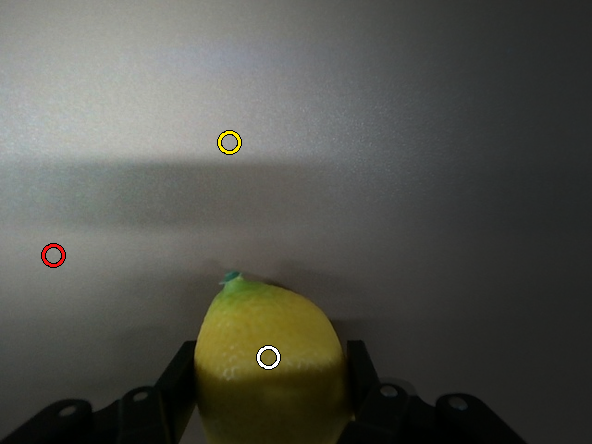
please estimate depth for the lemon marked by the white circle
Around 4.8 in
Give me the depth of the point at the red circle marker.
Around 6.1 in
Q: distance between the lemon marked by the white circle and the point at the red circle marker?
Around 4.2 in
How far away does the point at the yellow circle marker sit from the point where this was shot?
Around 5.9 in
